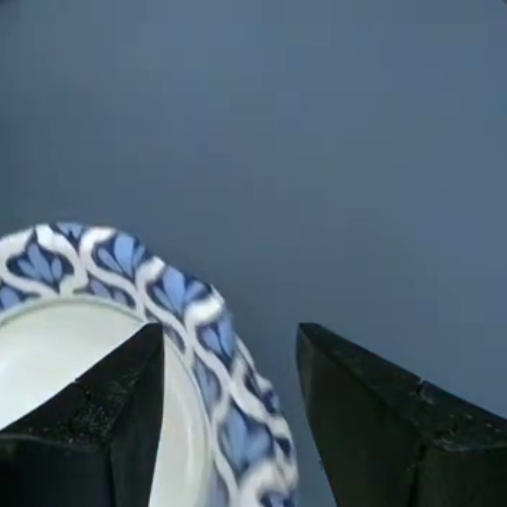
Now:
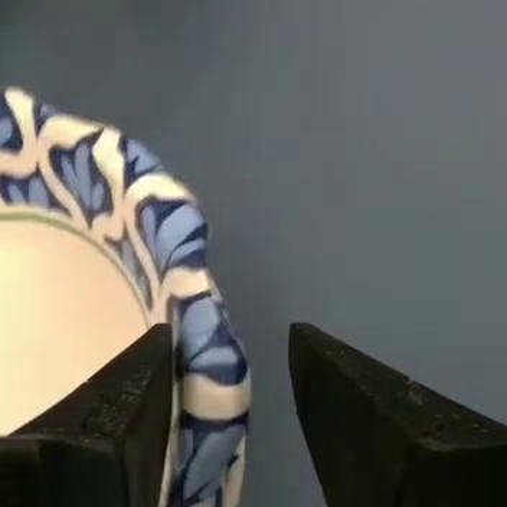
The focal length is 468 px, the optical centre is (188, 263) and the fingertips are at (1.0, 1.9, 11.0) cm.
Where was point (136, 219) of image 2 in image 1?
[95, 261]
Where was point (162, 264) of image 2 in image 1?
[129, 272]
